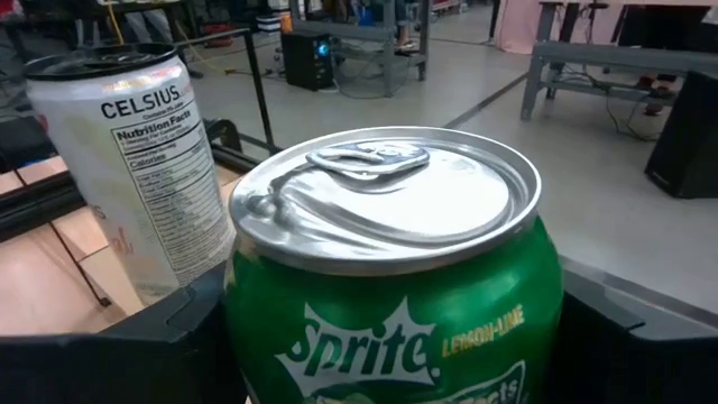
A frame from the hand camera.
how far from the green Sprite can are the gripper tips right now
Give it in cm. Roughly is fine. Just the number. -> 6
